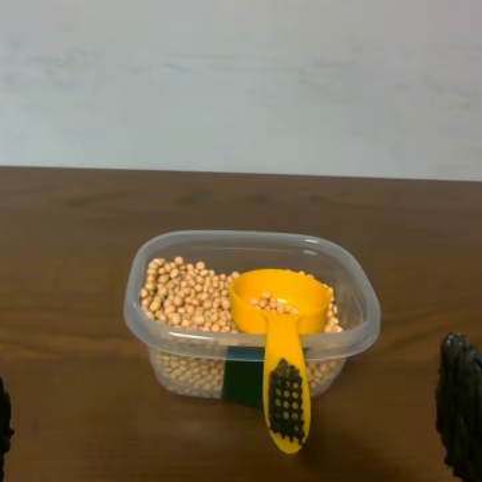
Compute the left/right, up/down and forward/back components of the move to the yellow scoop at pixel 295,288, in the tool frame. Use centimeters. right 6.1 cm, down 9.2 cm, forward 20.0 cm
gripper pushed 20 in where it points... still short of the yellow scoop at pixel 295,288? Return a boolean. false
